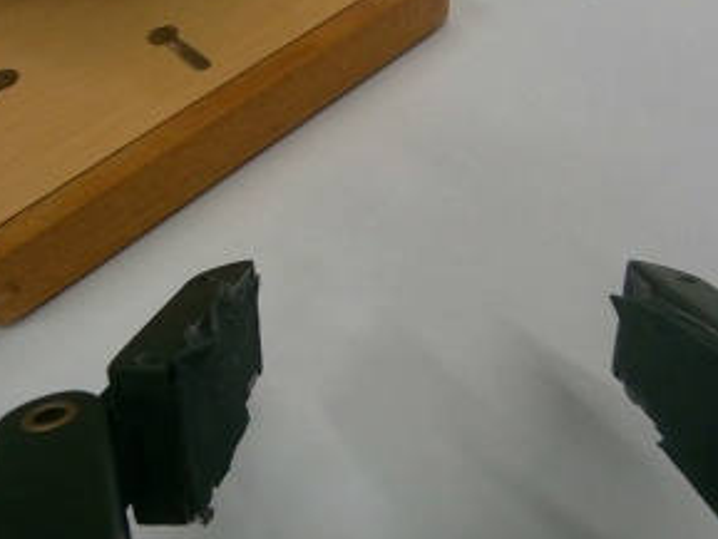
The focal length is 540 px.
Tell me the distance from the camera to the board located at column 53, row 127. Answer in centimetres. Roughly is fine. Number only. 15
Tell me the distance from the camera to the spot at pixel column 393, row 517. Answer in centimetres. Roughly is fine. Number only. 11
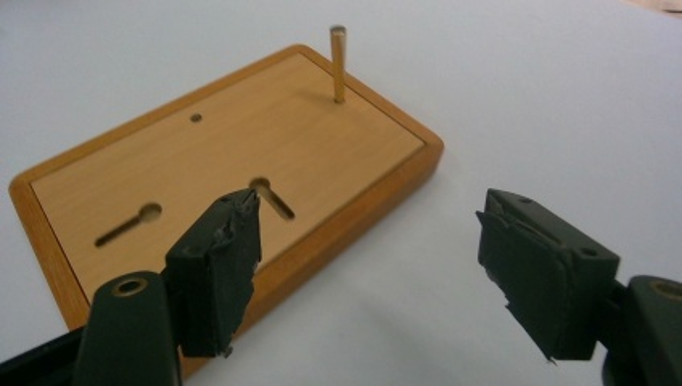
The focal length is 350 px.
Tell me the distance from the camera to the thin wooden peg located at column 338, row 63. Answer in centimetres. Roughly is fine. Number only. 20
Tell me the distance from the camera to the spot at pixel column 262, row 354. Answer in centimetres. Roughly is fine. Number only. 14
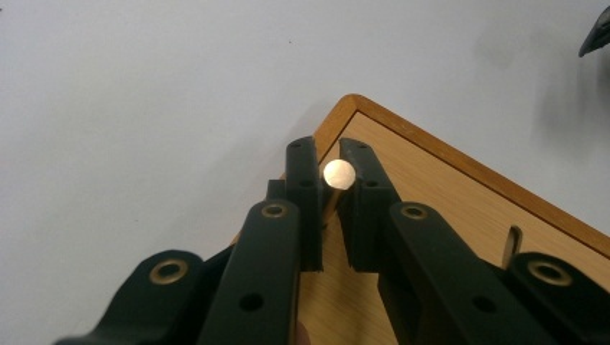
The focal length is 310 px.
Tell me the distance from the camera to the small round wooden peg located at column 340, row 173. Answer in centimetres. Roughly is fine. Number only. 9
Tell me the distance from the camera to the spot at pixel column 125, row 131. Answer in centimetres. Roughly is fine. Number only. 13
